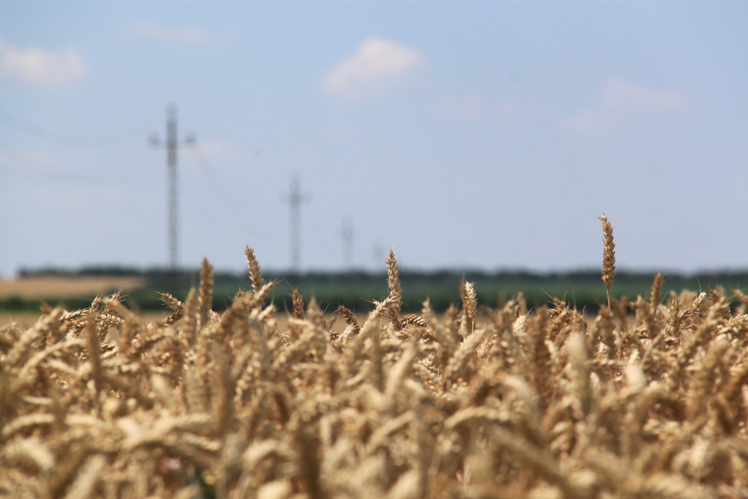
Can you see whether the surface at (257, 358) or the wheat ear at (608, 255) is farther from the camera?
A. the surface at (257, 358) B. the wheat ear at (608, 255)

B. the wheat ear at (608, 255)

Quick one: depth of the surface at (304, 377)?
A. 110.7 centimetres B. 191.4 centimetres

A. 110.7 centimetres

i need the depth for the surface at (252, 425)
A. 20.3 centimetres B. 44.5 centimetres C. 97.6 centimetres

C. 97.6 centimetres

